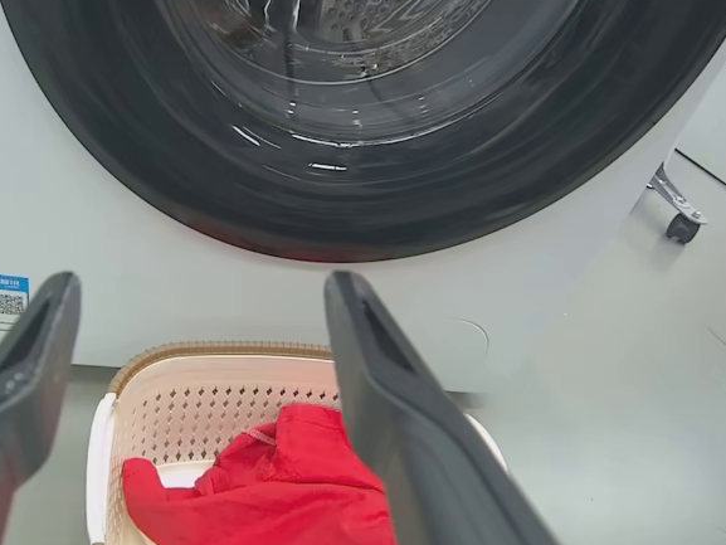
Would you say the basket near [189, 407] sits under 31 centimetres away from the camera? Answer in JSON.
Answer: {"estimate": false}
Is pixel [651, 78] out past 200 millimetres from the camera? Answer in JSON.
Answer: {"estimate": true}
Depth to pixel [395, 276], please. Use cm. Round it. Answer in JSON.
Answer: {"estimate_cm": 60}
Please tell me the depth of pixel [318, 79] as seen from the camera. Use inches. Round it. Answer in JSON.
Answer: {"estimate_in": 19}
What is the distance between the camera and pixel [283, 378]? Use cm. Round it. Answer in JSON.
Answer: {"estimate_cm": 54}
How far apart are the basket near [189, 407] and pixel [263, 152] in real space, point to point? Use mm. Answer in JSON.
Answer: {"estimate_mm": 235}
